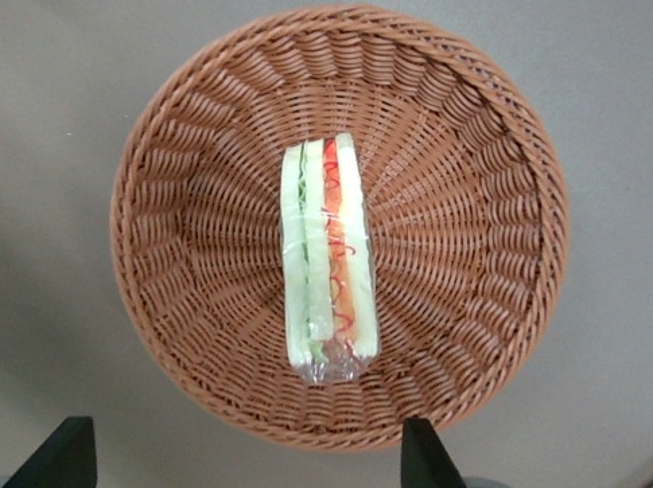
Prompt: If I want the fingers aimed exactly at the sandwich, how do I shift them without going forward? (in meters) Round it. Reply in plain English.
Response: 0.03 m right and 0.03 m up, roughly.

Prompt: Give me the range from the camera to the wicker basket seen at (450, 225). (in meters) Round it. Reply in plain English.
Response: I'd say 0.36 m.

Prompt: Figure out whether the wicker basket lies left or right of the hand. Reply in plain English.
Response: Should be right.

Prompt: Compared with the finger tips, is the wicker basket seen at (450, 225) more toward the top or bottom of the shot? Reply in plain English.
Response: The wicker basket seen at (450, 225) is closer to the top edge than the finger tips.

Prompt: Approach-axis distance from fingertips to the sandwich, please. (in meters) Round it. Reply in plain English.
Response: The sandwich is 0.14 m ahead.

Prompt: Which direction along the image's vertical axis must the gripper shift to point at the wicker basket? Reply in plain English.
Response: Should be up.

